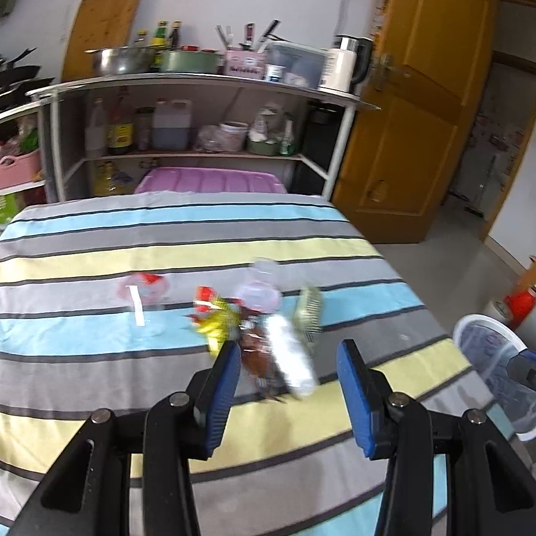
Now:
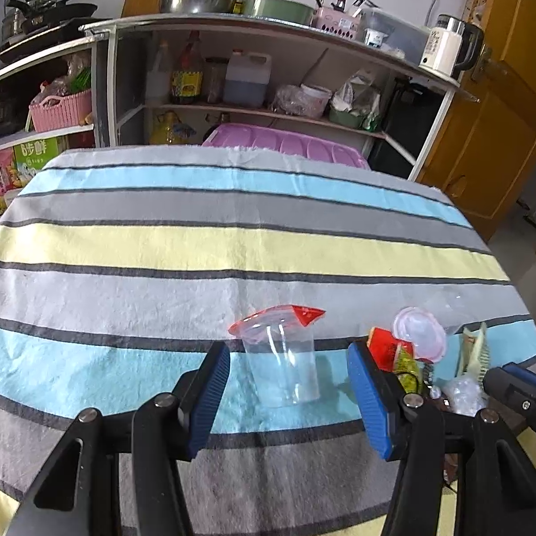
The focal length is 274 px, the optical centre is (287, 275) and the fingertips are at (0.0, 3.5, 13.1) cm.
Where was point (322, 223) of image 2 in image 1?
[195, 238]
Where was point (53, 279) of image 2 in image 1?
[29, 288]
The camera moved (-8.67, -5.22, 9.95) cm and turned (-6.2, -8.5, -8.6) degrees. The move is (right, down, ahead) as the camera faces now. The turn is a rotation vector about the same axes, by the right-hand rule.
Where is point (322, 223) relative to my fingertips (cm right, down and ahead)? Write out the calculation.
Match in image 1: (195, 238)
Lens distortion: too large to triangulate
Depth by eye ≈ 23.9 cm
Right of the camera ≈ 3.2 cm
Down from the camera ≈ -4.6 cm
From the fingertips = (right, down, depth) - fingertips = (3.2, -4.6, 23.9) - (0.0, 3.5, 13.1) = (3.2, -8.1, 10.8) cm
Between the fingers? no
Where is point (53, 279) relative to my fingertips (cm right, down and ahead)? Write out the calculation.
Match in image 1: (29, 288)
Lens distortion: too large to triangulate
Depth by eye ≈ 13.7 cm
Right of the camera ≈ -16.2 cm
Down from the camera ≈ 0.3 cm
From the fingertips = (right, down, depth) - fingertips = (-16.2, 0.3, 13.7) - (0.0, 3.5, 13.1) = (-16.2, -3.2, 0.6) cm
Between the fingers? no
